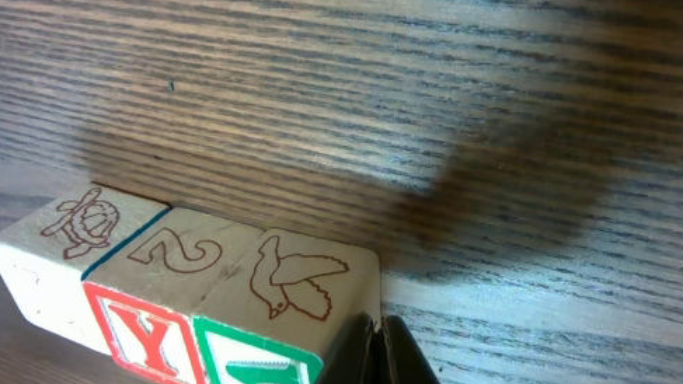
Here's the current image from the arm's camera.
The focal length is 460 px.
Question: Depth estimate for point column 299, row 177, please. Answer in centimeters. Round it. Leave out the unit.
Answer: 10

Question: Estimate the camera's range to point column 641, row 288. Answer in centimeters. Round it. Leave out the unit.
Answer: 8

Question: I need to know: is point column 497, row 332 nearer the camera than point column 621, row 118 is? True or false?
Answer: False

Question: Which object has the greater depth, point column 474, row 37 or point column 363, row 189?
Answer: point column 363, row 189

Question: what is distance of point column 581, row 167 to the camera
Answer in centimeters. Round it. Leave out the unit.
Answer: 8

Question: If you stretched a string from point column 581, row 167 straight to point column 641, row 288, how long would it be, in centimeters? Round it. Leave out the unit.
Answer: 3

